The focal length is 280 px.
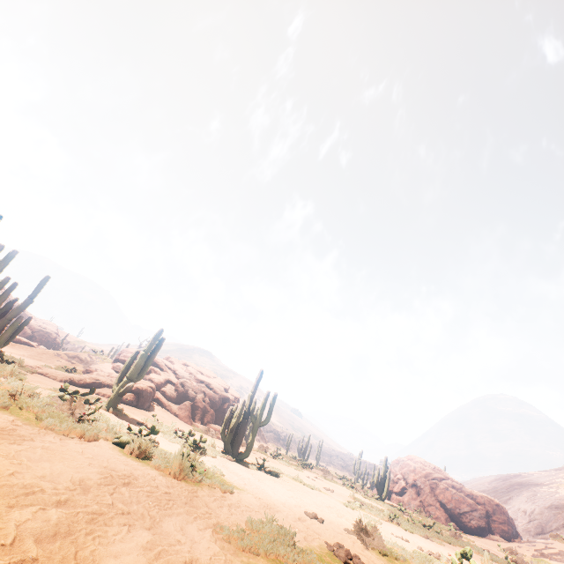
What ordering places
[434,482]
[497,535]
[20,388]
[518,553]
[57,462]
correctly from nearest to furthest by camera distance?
[57,462] < [20,388] < [518,553] < [497,535] < [434,482]

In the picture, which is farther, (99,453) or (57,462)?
(99,453)

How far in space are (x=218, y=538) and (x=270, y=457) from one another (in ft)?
64.9

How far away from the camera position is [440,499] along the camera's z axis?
25328 millimetres

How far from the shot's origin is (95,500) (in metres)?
3.14

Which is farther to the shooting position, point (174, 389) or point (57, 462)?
point (174, 389)

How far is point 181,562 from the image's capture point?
2564 millimetres

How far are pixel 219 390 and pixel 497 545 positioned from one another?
78.6 ft

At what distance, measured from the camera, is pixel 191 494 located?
184 inches

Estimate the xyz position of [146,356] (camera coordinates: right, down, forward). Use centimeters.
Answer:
(-557, 307, 1161)

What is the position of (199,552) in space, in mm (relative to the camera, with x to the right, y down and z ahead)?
(-845, 2778, 2891)

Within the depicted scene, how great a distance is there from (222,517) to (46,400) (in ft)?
18.6

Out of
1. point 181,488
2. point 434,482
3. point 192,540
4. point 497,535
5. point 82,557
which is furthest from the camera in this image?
point 434,482

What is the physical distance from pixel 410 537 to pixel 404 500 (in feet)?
71.1

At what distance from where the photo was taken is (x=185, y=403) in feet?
70.6

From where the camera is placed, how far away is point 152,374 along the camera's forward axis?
74.6 ft

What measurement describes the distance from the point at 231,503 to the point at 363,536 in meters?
2.88

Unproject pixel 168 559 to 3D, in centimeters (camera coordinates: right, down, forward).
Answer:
(-102, 250, 255)

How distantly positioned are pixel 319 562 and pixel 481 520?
2959 cm

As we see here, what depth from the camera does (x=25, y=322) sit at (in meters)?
12.3

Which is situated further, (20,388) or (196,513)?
(20,388)

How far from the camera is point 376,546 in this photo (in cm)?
566

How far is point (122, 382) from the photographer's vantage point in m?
11.0
